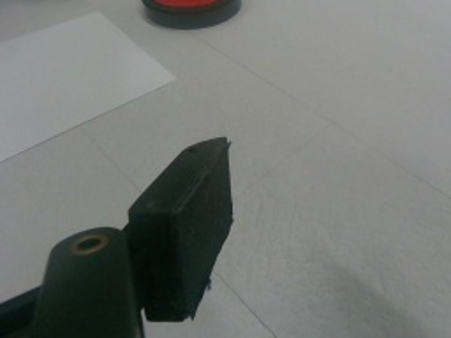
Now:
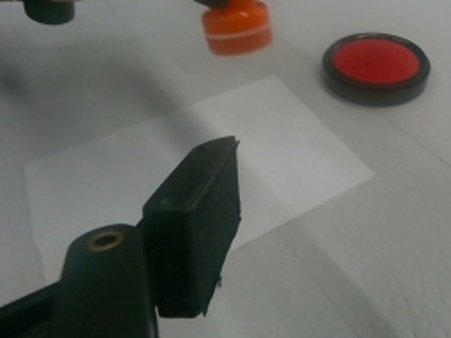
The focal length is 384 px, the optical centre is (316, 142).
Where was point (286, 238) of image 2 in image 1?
[88, 132]
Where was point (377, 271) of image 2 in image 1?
[165, 145]
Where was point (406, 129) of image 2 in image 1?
[214, 43]
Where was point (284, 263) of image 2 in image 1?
[83, 150]
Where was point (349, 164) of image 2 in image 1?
[157, 74]
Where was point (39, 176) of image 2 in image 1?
out of view
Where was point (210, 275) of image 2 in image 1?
on the gripper
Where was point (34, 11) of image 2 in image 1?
out of view
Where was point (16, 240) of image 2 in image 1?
out of view
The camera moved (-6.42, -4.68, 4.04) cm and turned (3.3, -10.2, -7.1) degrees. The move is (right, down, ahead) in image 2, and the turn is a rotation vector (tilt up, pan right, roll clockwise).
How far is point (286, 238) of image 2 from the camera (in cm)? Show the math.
In image 1: (88, 132)
Lens distortion: small
Without the rotation = (88, 132) rotated by (-3.3, 10.2, 7.1) degrees = (174, 132)
Disparity in x = 174 - 286 = -112 px
Pixels from centre = 174 - 316 = -142 px
Depth = (focal length * move right - pixels from centre * move ahead) / disparity = (384 * (-6.42) - (-142) * 4.04) / (-112) = (-2465.28 - (-573.68)) / (-112) = -1891.6 / (-112) = 16.9 cm
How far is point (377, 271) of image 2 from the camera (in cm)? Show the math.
In image 1: (165, 145)
Lens distortion: small
Without the rotation = (165, 145) rotated by (-3.3, 10.2, 7.1) degrees = (239, 153)
Disparity in x = 239 - 377 = -138 px
Pixels from centre = 239 - 316 = -77 px
Depth = (focal length * move right - pixels from centre * move ahead) / disparity = (384 * (-6.42) - (-77) * 4.04) / (-138) = (-2465.28 - (-311.08)) / (-138) = -2154.2 / (-138) = 15.6 cm
